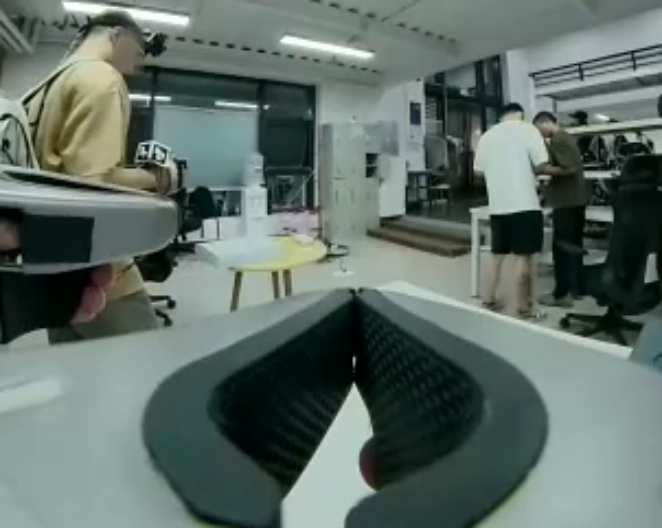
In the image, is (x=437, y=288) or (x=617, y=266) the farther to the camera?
(x=437, y=288)

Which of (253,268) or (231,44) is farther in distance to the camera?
(231,44)

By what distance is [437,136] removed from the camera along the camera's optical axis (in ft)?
16.42

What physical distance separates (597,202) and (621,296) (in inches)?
75.84

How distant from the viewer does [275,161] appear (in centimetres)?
493.8

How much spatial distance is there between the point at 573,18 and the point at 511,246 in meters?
2.88

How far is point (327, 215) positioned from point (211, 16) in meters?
3.24

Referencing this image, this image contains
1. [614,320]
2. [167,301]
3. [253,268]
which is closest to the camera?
[253,268]

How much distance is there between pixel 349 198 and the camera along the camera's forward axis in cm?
507.4

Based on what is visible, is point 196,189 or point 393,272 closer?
point 393,272

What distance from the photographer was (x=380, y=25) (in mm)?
3099

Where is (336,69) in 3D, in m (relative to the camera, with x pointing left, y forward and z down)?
(-0.041, 4.432, -2.942)

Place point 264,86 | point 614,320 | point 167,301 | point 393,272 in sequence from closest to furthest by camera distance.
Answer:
point 614,320 < point 167,301 < point 393,272 < point 264,86

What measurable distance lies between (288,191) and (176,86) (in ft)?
7.74

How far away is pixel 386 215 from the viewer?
552.2 centimetres

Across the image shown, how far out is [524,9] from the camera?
253.0 cm

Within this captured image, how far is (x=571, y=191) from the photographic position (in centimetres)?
206.3

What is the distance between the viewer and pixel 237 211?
505.7cm

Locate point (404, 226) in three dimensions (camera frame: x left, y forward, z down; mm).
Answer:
(-1151, 5165, -553)

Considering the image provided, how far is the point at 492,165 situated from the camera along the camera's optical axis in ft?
6.81

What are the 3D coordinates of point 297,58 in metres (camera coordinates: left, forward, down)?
(0.577, 4.247, -3.005)

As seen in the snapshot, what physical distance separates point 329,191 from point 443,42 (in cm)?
278.5

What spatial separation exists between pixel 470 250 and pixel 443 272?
841 mm
